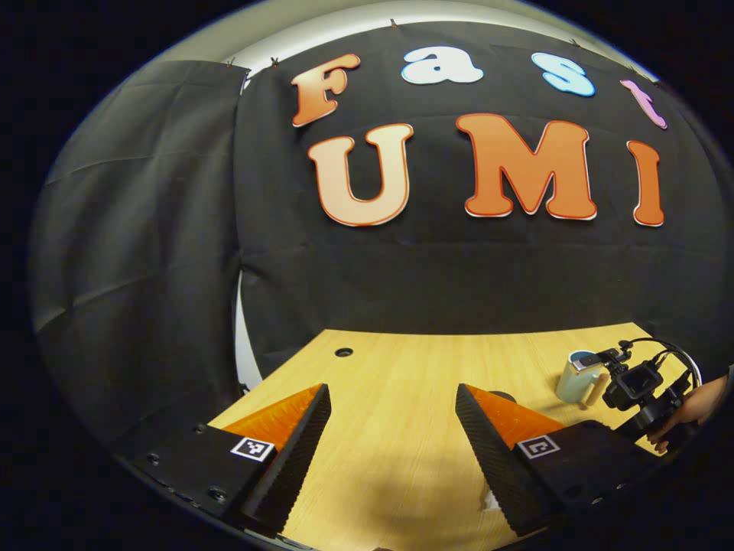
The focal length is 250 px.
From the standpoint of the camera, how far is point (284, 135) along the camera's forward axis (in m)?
0.646

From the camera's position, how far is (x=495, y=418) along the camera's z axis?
0.278 ft

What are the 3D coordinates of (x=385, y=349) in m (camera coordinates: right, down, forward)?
(0.045, 0.213, 0.595)

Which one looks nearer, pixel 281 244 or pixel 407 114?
pixel 407 114

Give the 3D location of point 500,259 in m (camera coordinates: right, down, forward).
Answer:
(0.323, -0.047, 0.531)

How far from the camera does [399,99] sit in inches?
19.61

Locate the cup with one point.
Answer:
[579,377]

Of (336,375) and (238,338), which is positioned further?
(238,338)

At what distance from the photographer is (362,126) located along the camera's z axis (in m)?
0.556

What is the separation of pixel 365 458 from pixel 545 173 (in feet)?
2.431

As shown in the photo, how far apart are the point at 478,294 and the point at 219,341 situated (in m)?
0.790

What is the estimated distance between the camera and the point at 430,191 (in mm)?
548

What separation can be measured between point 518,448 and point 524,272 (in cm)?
57.9

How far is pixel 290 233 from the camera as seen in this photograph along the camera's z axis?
706 mm

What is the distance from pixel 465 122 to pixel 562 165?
27.2cm

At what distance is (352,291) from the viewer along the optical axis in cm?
70.1

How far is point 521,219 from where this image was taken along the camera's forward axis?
1.580 feet

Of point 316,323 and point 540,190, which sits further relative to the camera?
point 316,323

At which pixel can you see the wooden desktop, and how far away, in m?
(407, 367), 0.498 m
